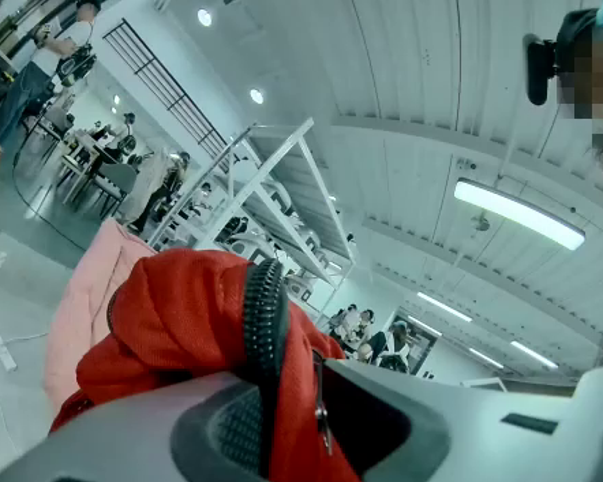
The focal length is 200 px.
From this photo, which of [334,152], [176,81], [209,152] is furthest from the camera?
[209,152]

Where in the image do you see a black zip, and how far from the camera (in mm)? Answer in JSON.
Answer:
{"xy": [265, 333], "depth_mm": 84}

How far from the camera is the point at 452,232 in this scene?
2456mm

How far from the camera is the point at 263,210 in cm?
156.3

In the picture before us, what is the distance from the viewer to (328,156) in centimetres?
289.7

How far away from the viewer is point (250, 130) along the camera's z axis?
1.55m

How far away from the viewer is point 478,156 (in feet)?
4.34

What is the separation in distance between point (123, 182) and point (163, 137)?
4.00 meters

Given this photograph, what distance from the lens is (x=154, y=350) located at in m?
0.08

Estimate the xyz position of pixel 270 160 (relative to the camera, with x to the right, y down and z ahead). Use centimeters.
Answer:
(-17.2, -45.8, 113.0)

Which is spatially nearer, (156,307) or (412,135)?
(156,307)

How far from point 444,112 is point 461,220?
4.514 feet

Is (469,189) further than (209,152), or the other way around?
(209,152)

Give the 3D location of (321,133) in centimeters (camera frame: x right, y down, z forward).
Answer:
(25.6, -141.5, 255.1)

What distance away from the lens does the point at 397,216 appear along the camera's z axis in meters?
3.02

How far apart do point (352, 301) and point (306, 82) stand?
443.5 cm

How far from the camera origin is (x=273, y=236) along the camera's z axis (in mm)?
2144

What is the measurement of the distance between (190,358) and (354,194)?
11.307 ft
